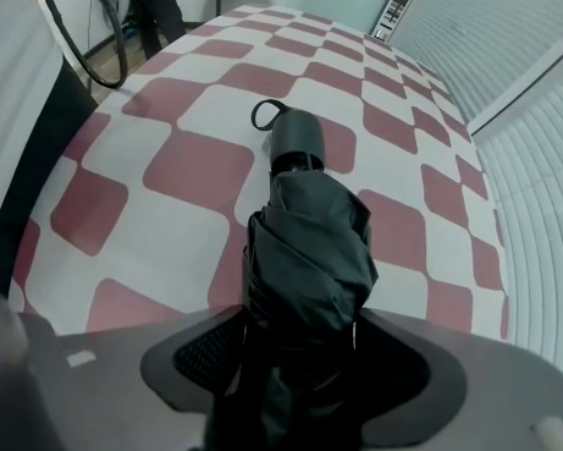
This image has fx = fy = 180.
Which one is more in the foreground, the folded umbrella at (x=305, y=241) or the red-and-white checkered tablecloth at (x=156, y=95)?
the folded umbrella
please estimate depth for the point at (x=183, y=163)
15.5 cm
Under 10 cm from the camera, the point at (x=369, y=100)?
no
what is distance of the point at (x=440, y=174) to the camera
19.1 cm
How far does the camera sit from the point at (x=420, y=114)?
23.1 cm
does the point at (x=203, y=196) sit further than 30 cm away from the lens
no
